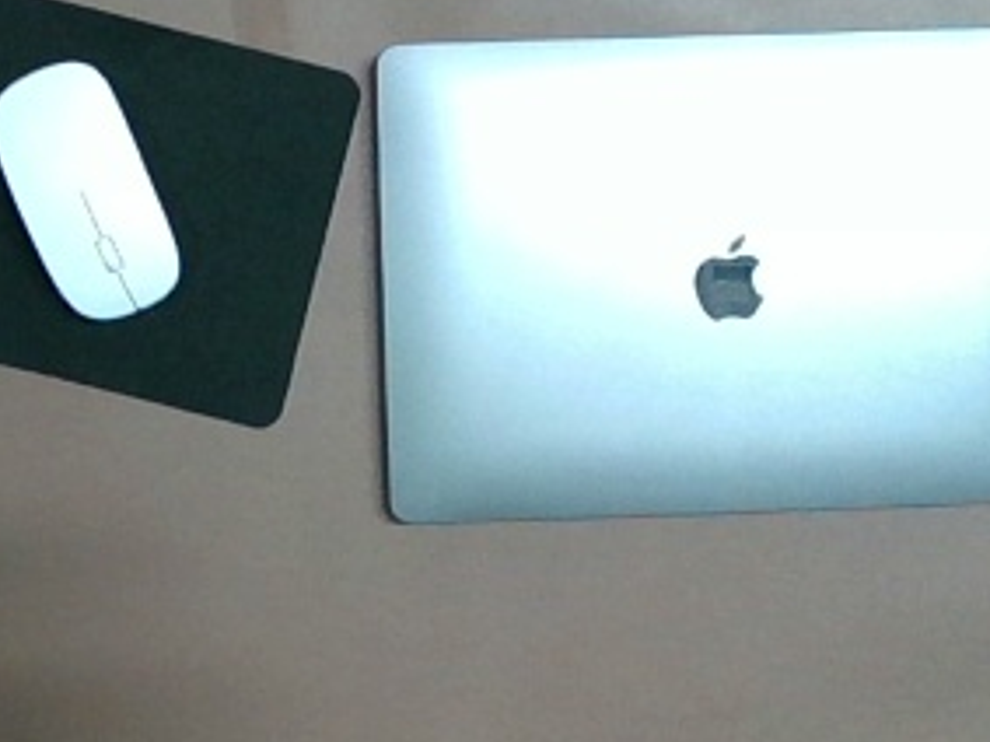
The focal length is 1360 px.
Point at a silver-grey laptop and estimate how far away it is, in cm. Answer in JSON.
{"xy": [715, 271], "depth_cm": 60.0}
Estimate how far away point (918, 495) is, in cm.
61.2
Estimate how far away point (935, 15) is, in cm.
59.7
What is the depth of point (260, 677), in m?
0.625
